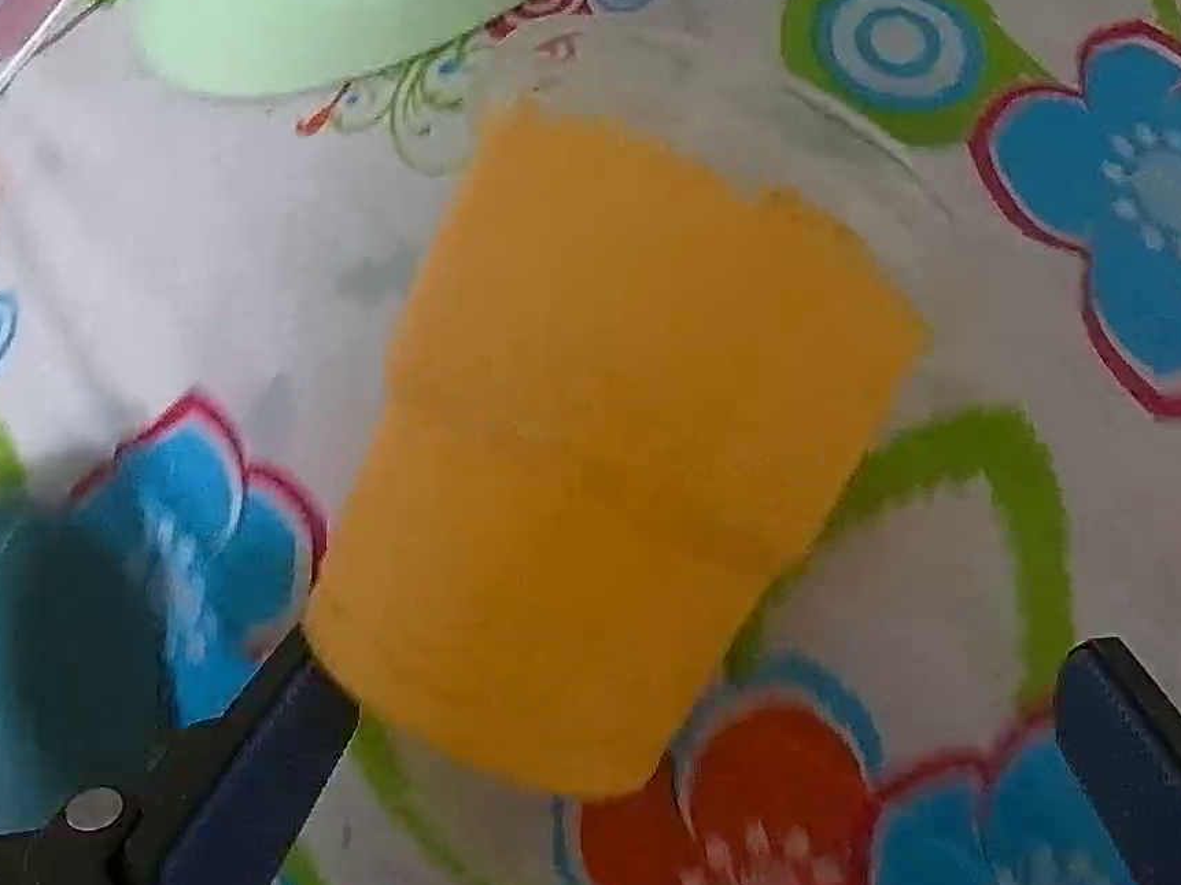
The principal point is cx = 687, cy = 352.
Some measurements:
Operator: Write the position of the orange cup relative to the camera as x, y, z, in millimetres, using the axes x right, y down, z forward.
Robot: (-10, 7, 90)
